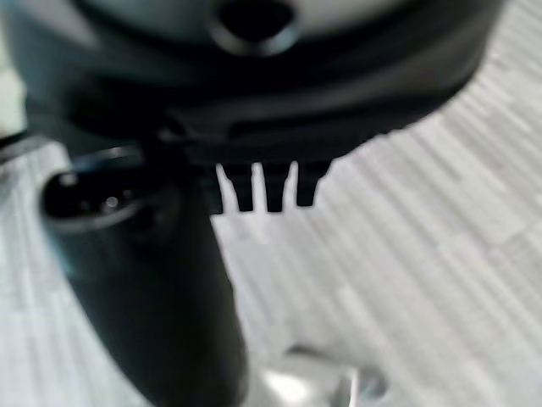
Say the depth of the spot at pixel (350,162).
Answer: Depth: 70 centimeters.
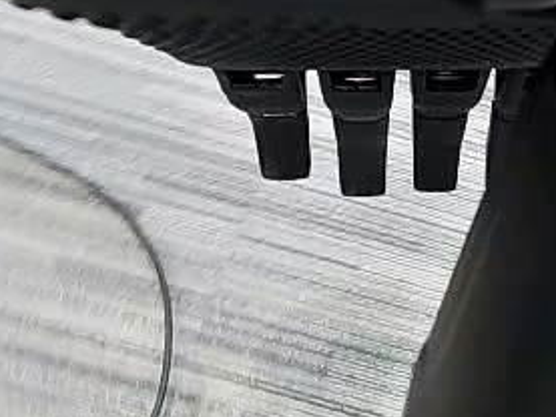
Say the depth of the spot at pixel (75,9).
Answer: Depth: 7 centimeters.
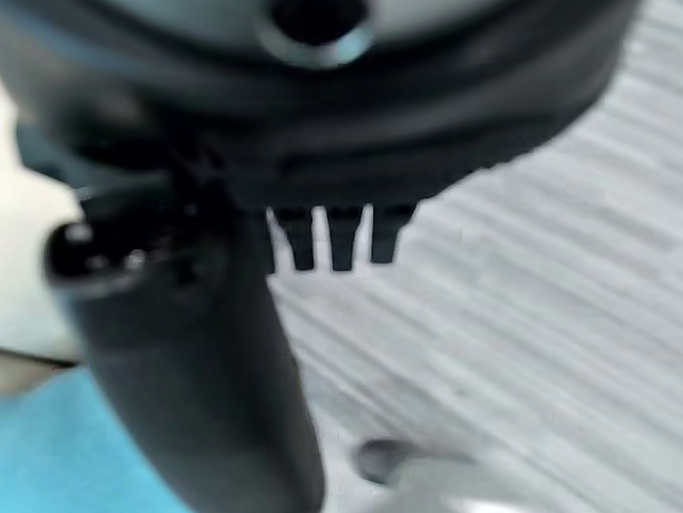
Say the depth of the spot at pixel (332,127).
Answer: Depth: 5 centimeters.
